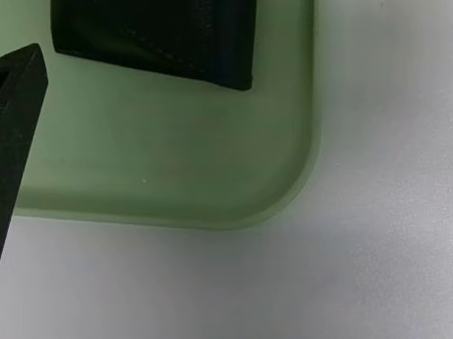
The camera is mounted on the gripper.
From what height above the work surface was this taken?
0.217 m.
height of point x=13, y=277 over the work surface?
0.000 m.
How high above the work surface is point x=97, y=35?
0.025 m.
